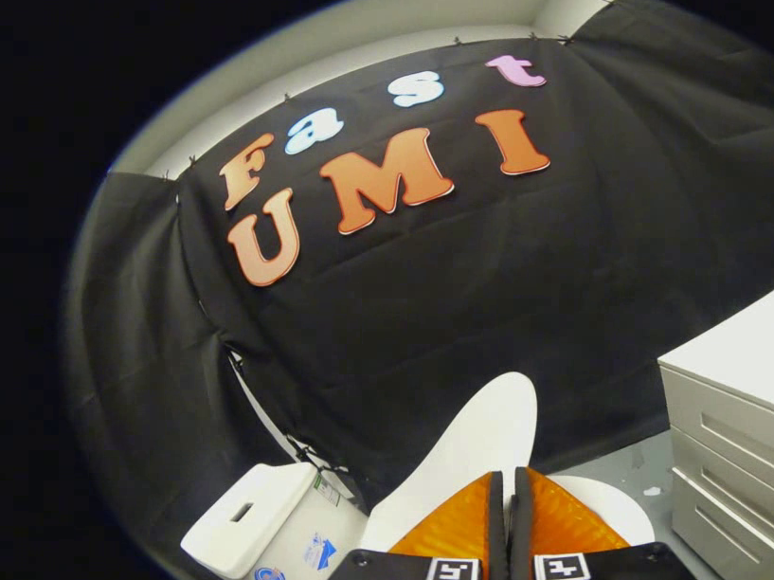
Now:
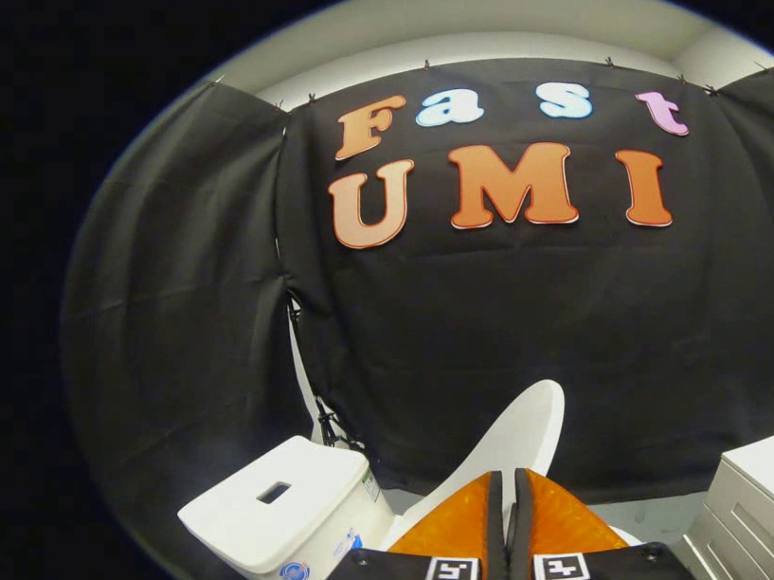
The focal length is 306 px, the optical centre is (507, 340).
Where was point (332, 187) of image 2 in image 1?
[229, 236]
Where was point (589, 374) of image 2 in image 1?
[522, 328]
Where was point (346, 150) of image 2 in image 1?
[232, 198]
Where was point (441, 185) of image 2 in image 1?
[320, 201]
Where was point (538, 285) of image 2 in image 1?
[436, 261]
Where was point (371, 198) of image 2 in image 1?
[265, 234]
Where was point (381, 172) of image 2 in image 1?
[266, 207]
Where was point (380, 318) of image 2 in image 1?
[312, 338]
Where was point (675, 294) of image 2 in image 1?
[574, 229]
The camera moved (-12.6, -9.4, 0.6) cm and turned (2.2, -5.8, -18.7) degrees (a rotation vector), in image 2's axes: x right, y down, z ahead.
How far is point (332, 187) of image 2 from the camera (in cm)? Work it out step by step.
Same point in image 1: (229, 236)
Lens distortion: too large to triangulate
Estimated depth ≈ 85.8 cm
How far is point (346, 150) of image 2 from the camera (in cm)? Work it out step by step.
Same point in image 1: (232, 198)
Lens distortion: too large to triangulate
Estimated depth ≈ 80.3 cm
